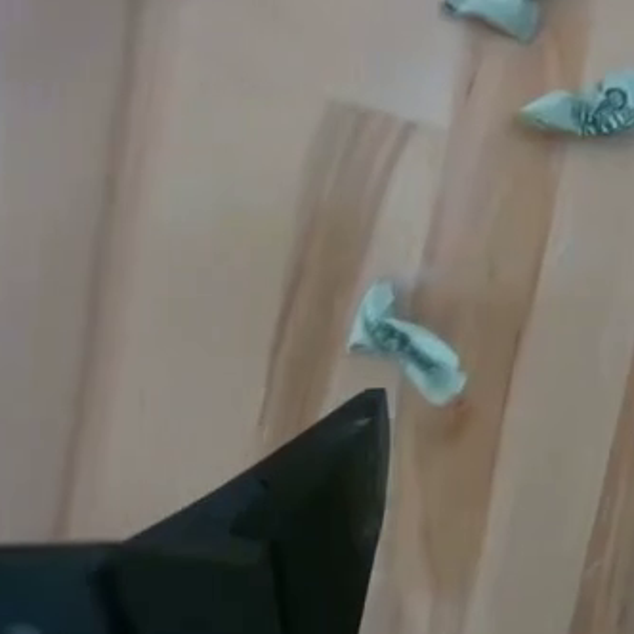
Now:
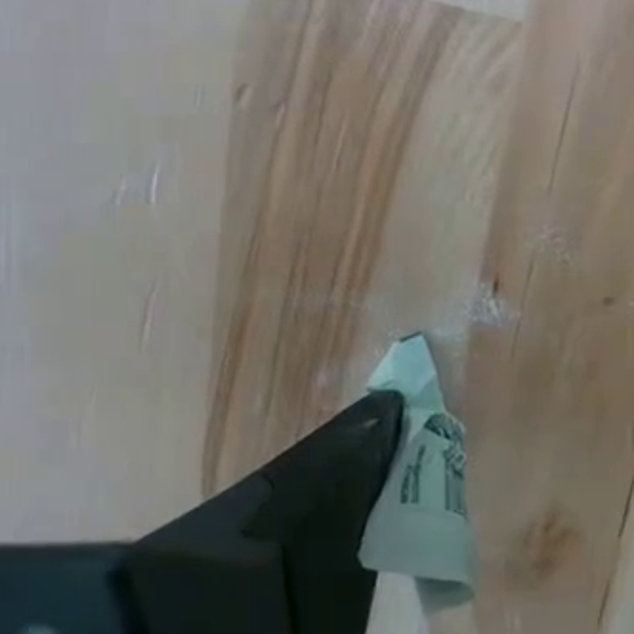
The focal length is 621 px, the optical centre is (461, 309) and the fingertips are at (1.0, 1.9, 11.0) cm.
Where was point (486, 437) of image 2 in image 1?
[424, 343]
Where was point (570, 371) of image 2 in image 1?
[471, 311]
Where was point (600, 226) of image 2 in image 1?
[486, 235]
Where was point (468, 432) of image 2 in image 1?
[412, 335]
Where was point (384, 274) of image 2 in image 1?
[373, 249]
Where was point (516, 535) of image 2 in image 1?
[440, 407]
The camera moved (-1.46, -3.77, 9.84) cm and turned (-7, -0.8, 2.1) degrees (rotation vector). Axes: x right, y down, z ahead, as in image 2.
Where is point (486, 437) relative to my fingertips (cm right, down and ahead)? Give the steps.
Same point in image 1: (424, 343)
Lens distortion: small
Corrected for the turn = (424, 343) rotated by (7, 0.8, -2.1) degrees = (433, 268)
Parallax in y = 268 − 437 = -169 px
Pixels from centre = 268 − 309 = -41 px
Depth = (focal length × move down − pixels from centre × move ahead) / parallax = (621 × (-3.77) − (-41) × 9.84) / (-169) = (-2341.17 − (-403.44)) / (-169) = -1937.73 / (-169) = 11.5 cm
Right of the camera = (x − centre x) × depth / focal length = (486 − 461) × 11.5 / 621 = 0.5 cm
Down from the camera = (y − centre y) × depth / focal length = (437 − 309) × 11.5 / 621 = 2.4 cm
Offset = (right, down, depth) − fingertips = (0.5, 2.4, 11.5) − (1.0, 1.9, 11.0) = (-0.5, 0.5, 0.5) cm
Would the fingertips close on that exact spot? yes
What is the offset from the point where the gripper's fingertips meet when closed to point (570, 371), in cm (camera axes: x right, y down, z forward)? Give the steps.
Same point in image 1: (471, 311)
Lens distortion: small
Corrected for the turn = (471, 311) rotated by (7, 0.8, -2.1) degrees = (478, 234)
Parallax in y = 234 − 371 = -137 px
Pixels from centre = 234 − 309 = -75 px
Depth = (focal length × move down − pixels from centre × move ahead) / parallax = (621 × (-3.77) − (-75) × 9.84) / (-137) = (-2341.17 − (-738)) / (-137) = -1603.17 / (-137) = 11.7 cm
Right of the camera = (x − centre x) × depth / focal length = (570 − 461) × 11.7 / 621 = 2.1 cm
Down from the camera = (y − centre y) × depth / focal length = (371 − 309) × 11.7 / 621 = 1.2 cm
Offset = (right, down, depth) − fingertips = (2.1, 1.2, 11.7) − (1.0, 1.9, 11.0) = (1.1, -0.7, 0.7) cm
Would the fingertips close on that exact spot? maybe
